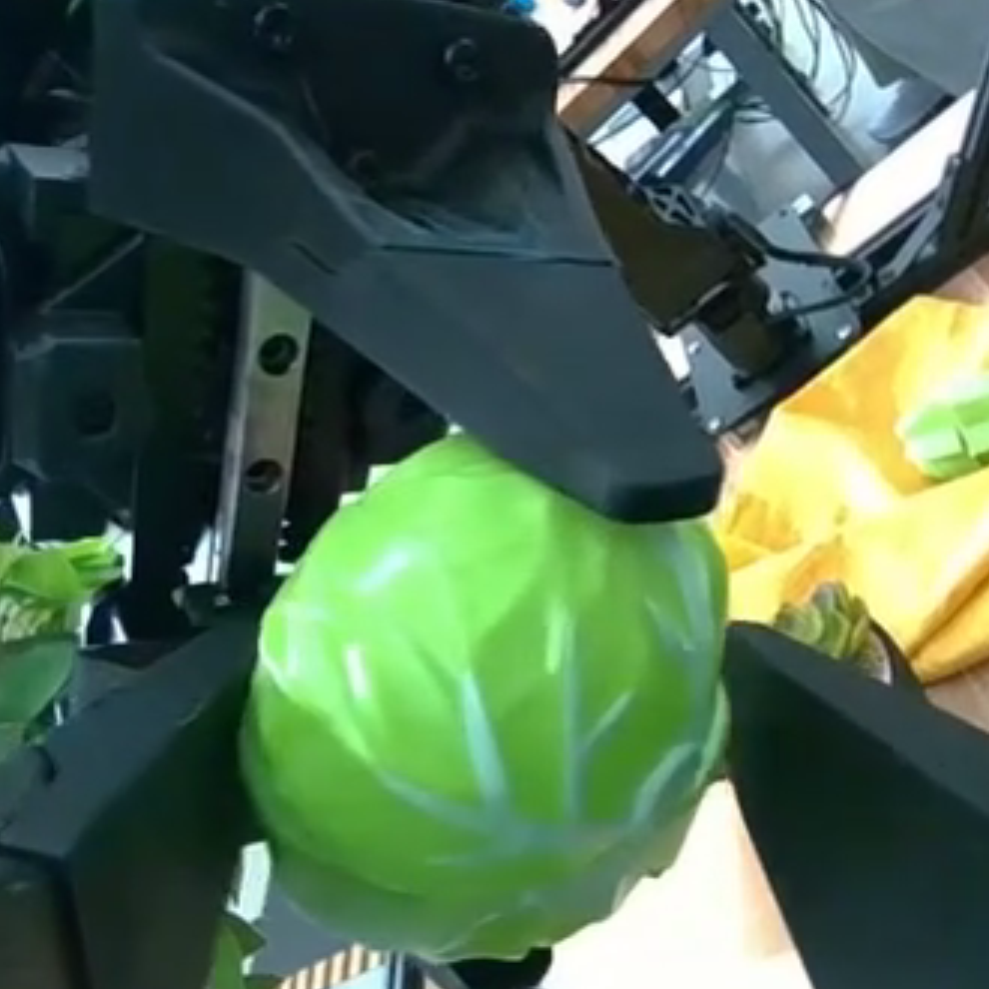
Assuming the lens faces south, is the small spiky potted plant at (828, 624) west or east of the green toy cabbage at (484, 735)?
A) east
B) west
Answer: B) west
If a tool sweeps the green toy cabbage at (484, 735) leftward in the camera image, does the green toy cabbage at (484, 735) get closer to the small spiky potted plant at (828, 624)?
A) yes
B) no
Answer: B) no
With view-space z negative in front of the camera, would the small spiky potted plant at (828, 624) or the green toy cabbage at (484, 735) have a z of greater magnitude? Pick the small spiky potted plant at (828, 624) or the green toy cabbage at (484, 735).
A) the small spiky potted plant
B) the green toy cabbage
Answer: A) the small spiky potted plant
